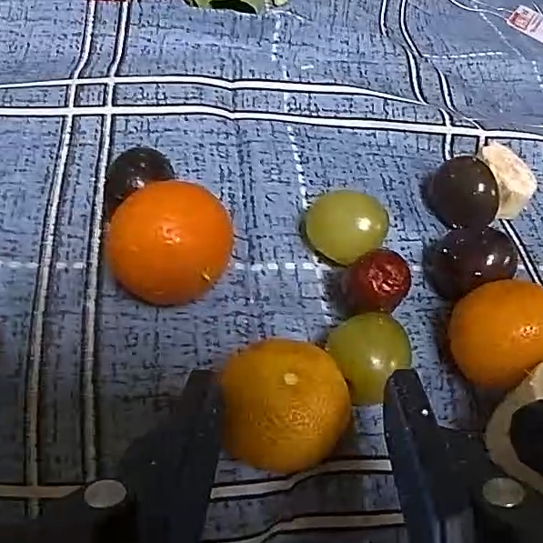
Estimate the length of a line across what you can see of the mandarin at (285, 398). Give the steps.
Actual size ≈ 3.2 cm
Endpoints: (281, 339), (291, 474)
Size in the image = √((291 - 281)² + (474 - 339)²) = 135 px
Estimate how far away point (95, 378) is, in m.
0.140
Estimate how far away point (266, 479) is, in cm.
13.2
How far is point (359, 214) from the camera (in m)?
0.173
